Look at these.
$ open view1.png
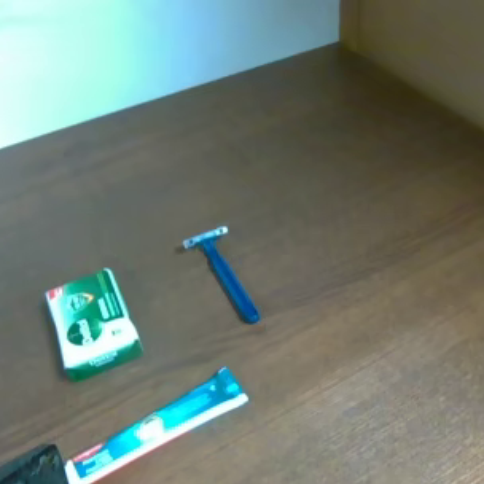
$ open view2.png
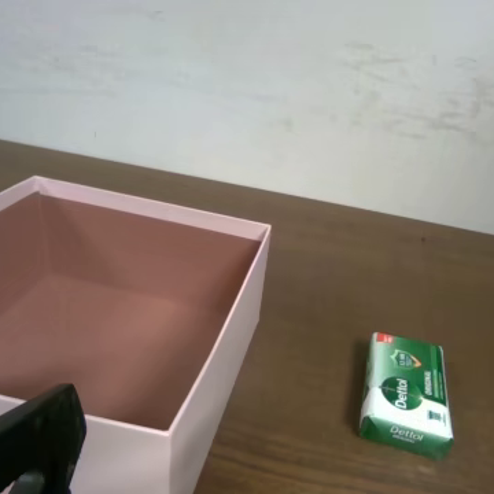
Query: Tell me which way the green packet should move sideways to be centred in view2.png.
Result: Left.
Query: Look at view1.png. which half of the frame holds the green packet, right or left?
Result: Left.
